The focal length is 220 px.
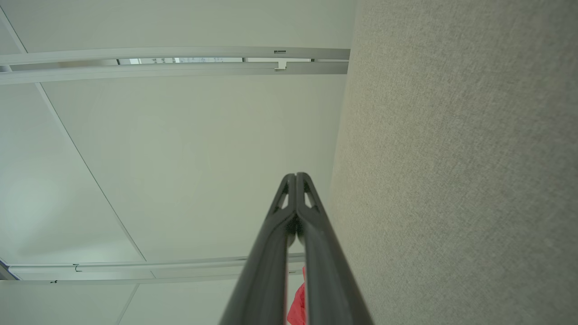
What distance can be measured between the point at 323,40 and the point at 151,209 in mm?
957

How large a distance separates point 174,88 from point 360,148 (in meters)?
0.647

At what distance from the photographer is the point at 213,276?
118.7 cm

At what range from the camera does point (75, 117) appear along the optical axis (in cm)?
73.8

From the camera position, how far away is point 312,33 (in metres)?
0.659

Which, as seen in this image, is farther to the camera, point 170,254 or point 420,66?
point 170,254

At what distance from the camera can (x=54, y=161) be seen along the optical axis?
0.813 metres

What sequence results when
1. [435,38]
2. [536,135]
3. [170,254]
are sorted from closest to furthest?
[536,135]
[435,38]
[170,254]

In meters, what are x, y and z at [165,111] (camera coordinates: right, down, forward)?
(-0.419, -0.169, 0.752)

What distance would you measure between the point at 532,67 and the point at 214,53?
715 millimetres

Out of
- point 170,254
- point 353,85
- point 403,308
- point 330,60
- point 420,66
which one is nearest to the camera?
point 420,66

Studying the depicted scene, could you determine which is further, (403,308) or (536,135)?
(403,308)

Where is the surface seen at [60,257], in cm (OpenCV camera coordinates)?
(-120.0, 50.8, 111.2)

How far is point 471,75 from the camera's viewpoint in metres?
0.149

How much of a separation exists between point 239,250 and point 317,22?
1.069 meters

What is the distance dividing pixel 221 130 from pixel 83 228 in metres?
0.853

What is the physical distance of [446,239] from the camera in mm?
180

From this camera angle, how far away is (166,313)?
1005 millimetres

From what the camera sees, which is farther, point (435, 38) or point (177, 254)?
point (177, 254)

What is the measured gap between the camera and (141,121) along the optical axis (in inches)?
29.90

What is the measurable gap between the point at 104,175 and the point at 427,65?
108.7 centimetres

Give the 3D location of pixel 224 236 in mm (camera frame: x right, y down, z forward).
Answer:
(-316, 373, 1100)

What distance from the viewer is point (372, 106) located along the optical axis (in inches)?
11.60
